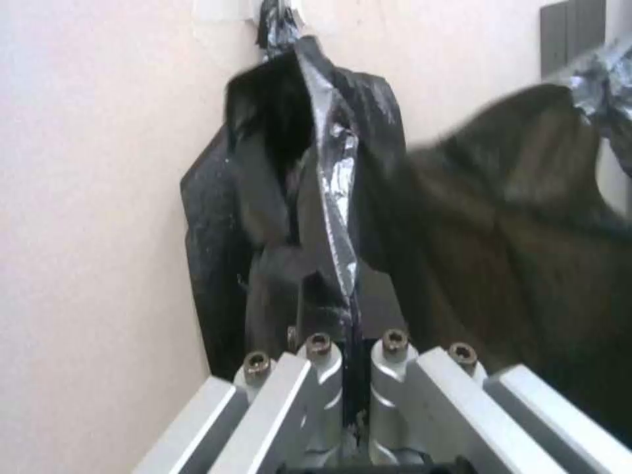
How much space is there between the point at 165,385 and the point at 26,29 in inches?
11.64

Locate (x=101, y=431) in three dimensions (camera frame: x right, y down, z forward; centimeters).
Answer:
(-23.6, 15.7, 34.4)

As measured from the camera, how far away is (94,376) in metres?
0.333

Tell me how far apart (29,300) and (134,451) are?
0.166 m

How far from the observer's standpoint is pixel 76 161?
313 mm

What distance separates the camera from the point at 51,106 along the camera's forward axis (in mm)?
303

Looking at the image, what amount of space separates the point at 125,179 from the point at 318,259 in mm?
298

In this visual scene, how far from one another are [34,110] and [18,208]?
0.233 feet

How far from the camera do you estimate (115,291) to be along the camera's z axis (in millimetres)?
335

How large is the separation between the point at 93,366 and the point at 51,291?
70 millimetres

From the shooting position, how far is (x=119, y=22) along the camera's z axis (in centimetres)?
32.1

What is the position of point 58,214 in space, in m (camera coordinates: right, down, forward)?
(-0.254, -0.018, 0.309)

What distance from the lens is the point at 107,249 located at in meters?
0.329

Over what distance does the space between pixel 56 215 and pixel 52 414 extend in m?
0.152

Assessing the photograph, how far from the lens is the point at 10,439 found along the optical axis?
1.014ft

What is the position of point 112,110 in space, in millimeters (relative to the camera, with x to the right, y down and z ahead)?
(-211, -99, 325)

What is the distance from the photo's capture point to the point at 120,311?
339 millimetres

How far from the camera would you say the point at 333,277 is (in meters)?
0.113
